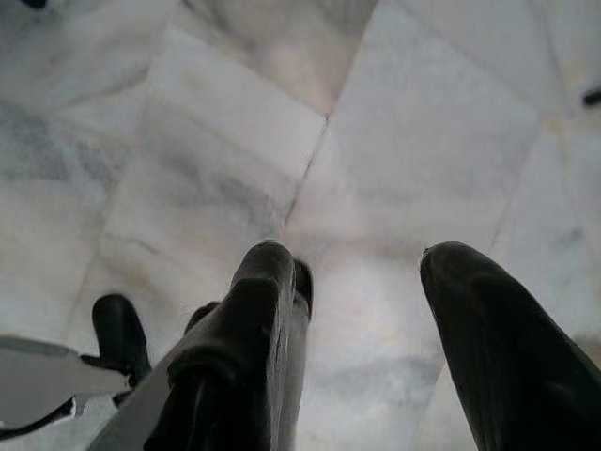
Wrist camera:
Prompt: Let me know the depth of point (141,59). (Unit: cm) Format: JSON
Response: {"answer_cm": 62.2}

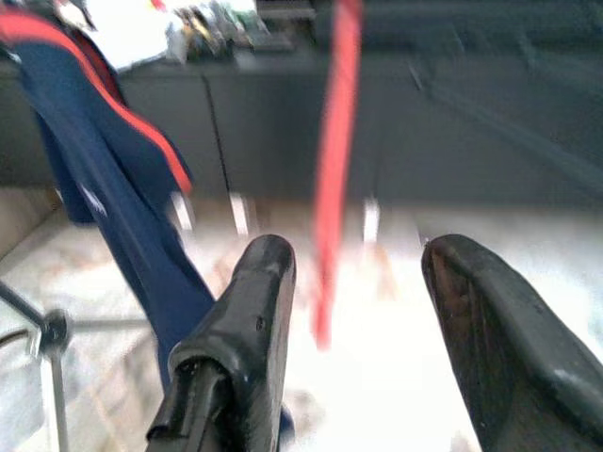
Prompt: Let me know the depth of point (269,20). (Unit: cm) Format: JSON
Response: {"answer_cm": 97.9}

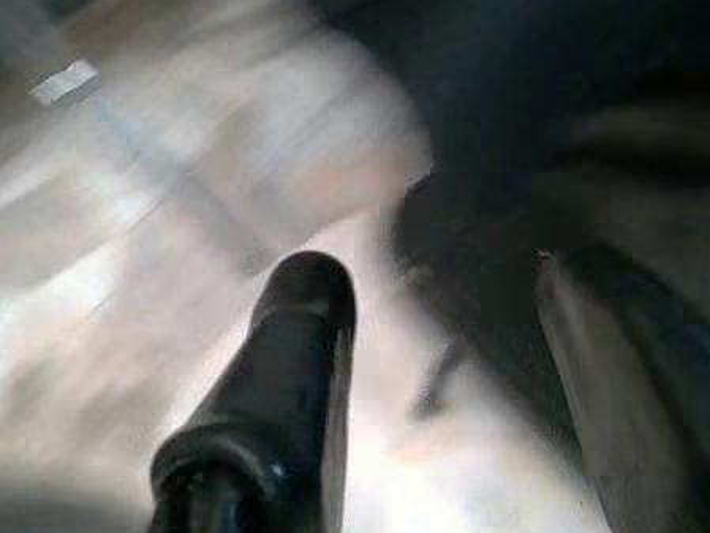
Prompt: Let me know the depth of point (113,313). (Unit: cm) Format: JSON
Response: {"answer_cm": 102.2}

